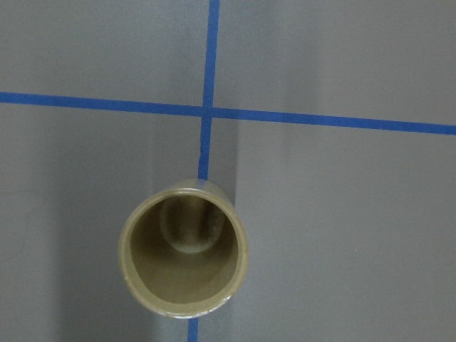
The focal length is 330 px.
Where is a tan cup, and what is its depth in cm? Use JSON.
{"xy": [184, 247], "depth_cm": 31.1}
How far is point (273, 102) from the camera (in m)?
0.334
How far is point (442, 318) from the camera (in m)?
0.355
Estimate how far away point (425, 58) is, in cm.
34.3
